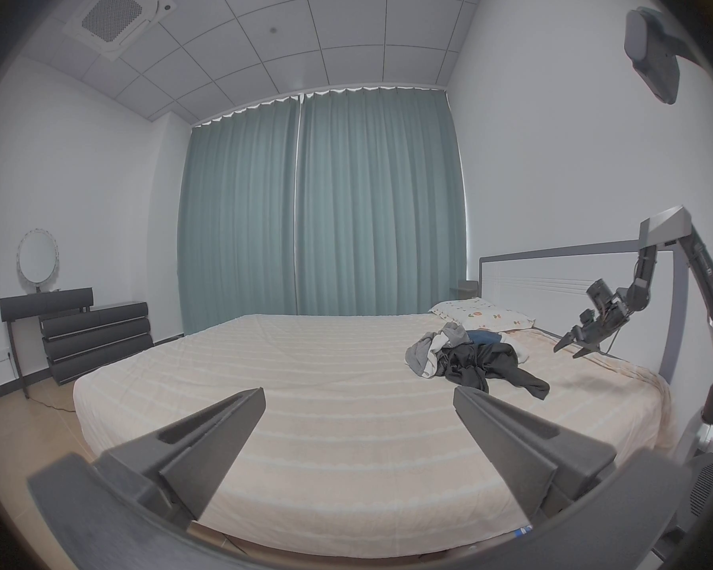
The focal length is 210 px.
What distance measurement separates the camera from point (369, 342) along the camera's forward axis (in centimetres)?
99.5

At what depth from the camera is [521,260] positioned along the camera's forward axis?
1.044m

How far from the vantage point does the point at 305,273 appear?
200.1 cm

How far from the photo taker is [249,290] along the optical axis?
2056 millimetres

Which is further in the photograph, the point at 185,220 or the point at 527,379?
the point at 185,220

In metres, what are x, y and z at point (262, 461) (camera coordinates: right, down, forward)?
(-0.176, 0.327, 0.285)

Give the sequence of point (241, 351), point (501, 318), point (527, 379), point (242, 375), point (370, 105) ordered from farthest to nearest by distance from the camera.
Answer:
point (370, 105)
point (501, 318)
point (241, 351)
point (242, 375)
point (527, 379)

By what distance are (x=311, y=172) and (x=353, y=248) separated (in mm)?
902

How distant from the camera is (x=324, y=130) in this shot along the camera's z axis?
1.885 metres

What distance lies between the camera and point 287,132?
190.9cm

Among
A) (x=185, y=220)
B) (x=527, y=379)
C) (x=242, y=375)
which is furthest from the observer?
(x=185, y=220)

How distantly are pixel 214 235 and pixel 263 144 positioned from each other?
3.837 feet

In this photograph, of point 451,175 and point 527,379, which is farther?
point 451,175

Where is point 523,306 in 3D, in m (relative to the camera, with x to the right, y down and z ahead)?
(0.996, 0.120, 1.022)

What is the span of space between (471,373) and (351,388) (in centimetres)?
36.8

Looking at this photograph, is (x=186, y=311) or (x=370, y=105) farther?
(x=186, y=311)

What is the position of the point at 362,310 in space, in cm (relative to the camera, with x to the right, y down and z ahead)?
(5.6, 24.6, 198.7)

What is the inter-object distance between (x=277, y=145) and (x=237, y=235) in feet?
3.547

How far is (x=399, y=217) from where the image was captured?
191.1 cm

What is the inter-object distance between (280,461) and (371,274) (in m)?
1.745

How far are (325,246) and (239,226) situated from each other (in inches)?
39.82

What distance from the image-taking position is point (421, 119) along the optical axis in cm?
181.6

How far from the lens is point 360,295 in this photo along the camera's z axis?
1.980m
